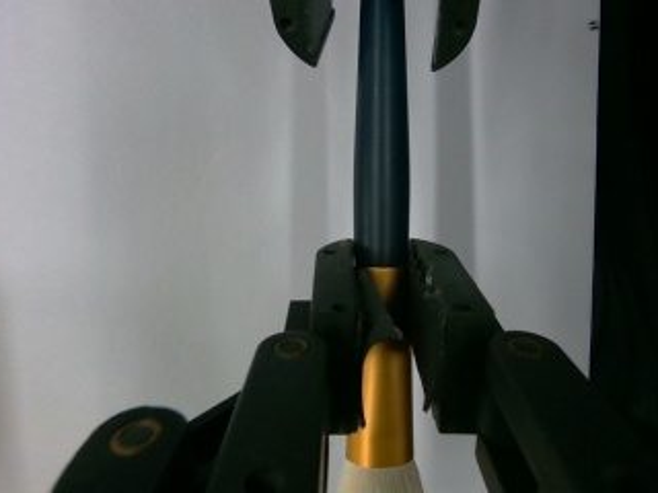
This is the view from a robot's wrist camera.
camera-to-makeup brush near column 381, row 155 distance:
8.8 centimetres
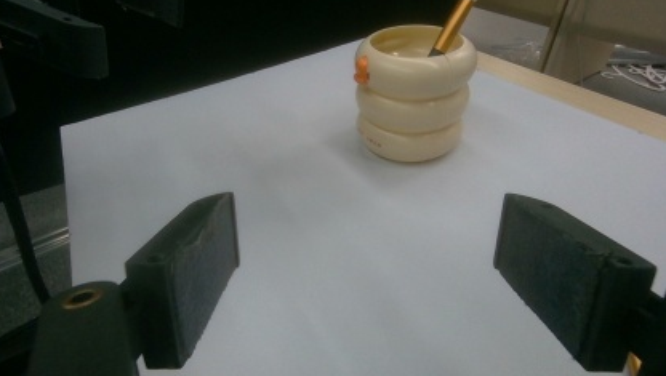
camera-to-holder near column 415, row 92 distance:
27.5 centimetres
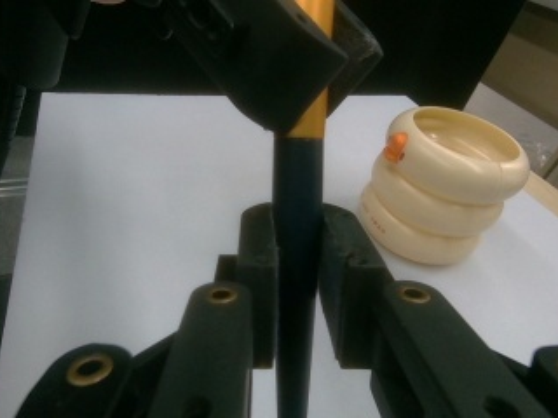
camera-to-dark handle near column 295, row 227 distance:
8.4 centimetres
